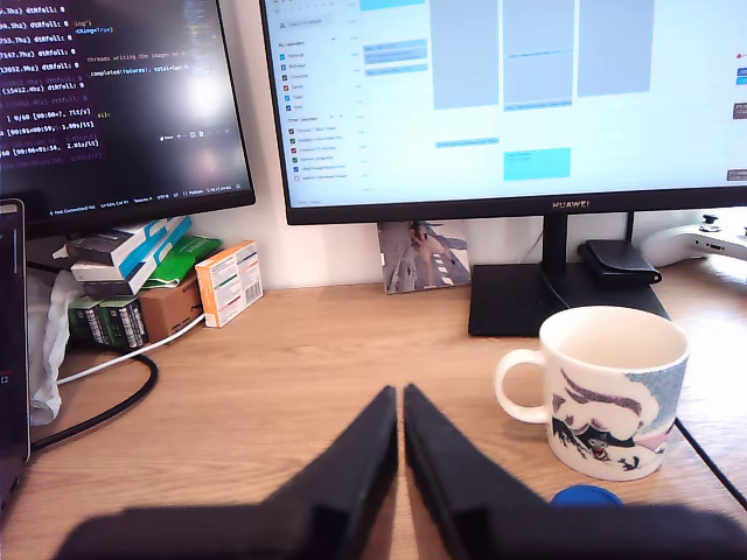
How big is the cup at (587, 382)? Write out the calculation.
Actual span ≈ 10.8 cm
Edge pixels: (571, 467), (602, 306)
Apparent span = √((602 − 571)² + (467 − 306)²) = 164 px
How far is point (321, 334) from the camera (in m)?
0.54
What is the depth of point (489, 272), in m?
0.64
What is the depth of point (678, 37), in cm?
42.1
